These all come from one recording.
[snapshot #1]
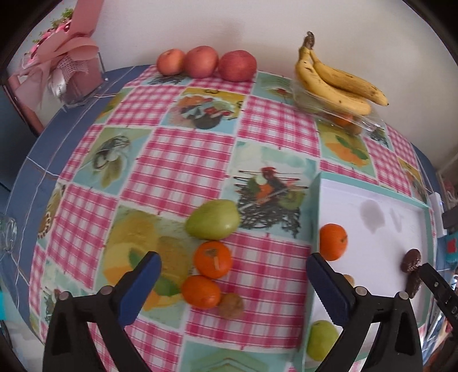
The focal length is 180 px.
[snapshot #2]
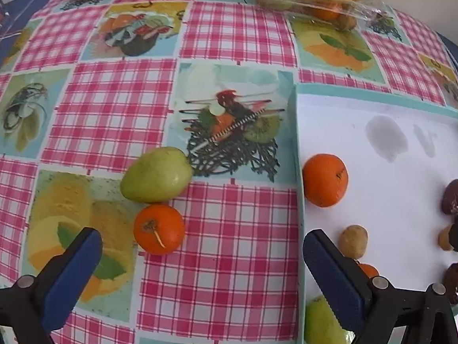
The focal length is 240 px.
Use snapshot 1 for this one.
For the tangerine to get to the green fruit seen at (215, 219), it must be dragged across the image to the left.
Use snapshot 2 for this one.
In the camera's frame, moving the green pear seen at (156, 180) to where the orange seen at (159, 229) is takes 3 millimetres right, 31 millimetres down and 12 millimetres back.
